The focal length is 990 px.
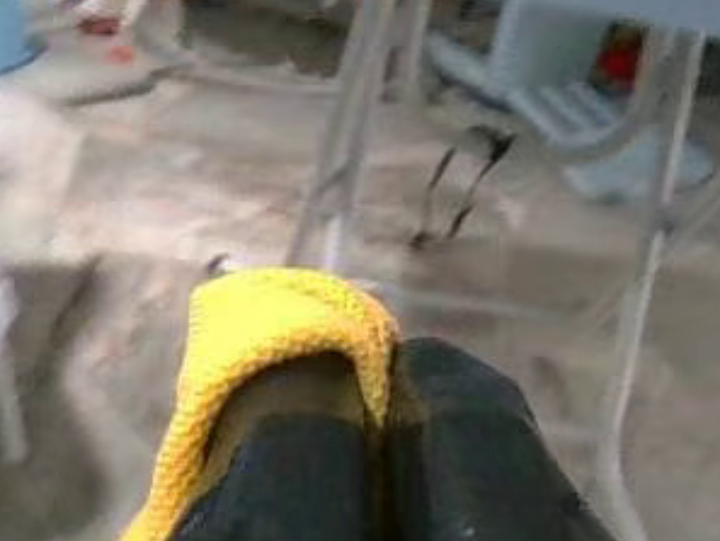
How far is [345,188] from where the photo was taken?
102.4 centimetres

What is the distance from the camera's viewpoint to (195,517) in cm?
6.7

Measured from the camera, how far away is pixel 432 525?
0.07 metres

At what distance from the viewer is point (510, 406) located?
78 millimetres

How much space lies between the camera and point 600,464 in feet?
3.68

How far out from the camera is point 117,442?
1.15 meters

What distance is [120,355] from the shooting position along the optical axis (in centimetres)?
126.3
